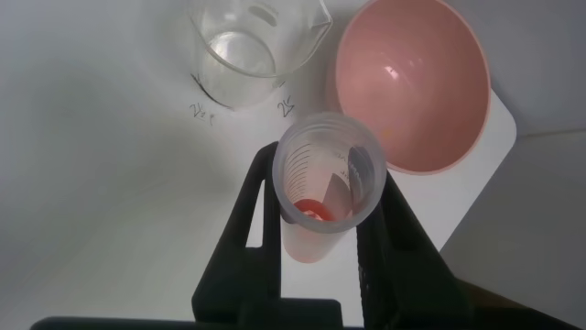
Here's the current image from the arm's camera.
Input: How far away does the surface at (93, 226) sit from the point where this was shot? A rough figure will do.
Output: around 0.24m
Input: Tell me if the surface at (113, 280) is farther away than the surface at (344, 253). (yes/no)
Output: no
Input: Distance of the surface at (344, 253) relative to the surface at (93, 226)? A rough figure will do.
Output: around 0.22m
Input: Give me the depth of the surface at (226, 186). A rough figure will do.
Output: around 0.27m
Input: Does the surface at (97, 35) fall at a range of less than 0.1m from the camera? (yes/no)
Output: no
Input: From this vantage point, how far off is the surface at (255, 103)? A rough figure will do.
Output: around 0.27m
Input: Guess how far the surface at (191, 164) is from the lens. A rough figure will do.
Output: around 0.26m
